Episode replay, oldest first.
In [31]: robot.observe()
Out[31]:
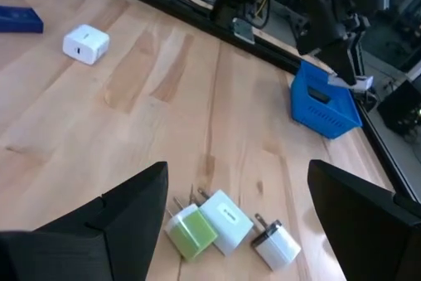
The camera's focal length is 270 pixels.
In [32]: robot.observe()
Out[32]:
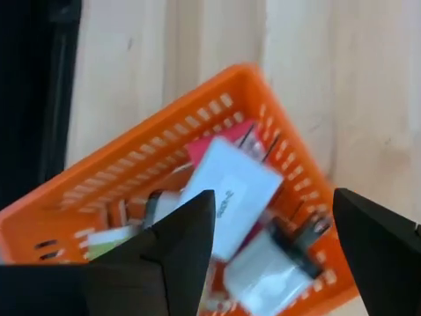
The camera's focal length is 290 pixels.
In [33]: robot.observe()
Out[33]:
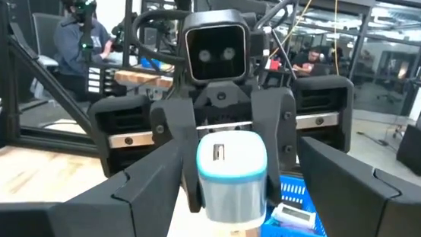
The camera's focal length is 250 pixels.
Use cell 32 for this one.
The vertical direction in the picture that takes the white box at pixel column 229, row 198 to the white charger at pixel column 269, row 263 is down.
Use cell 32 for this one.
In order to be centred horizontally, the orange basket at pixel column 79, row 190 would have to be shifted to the right.
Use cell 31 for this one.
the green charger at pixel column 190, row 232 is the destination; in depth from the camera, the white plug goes closer
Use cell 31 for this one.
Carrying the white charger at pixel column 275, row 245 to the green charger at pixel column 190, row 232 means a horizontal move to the left in the frame.
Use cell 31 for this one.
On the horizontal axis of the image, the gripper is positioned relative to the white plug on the right.
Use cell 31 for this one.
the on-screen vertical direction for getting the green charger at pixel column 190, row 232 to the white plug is up
